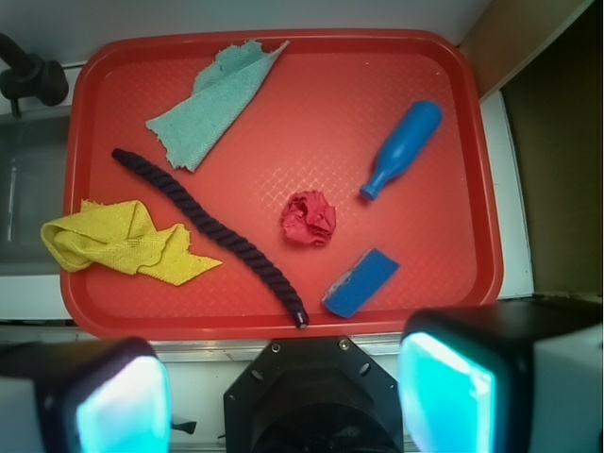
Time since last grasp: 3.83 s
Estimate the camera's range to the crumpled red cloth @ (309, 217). Estimated at 10.1 inches.
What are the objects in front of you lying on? They are lying on a red plastic tray with rounded corners.
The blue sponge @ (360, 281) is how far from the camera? 10.4 inches.
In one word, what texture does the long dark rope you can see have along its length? Twisted
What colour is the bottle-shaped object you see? Bright blue
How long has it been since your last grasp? It has been 3.83 s since my last grasp.
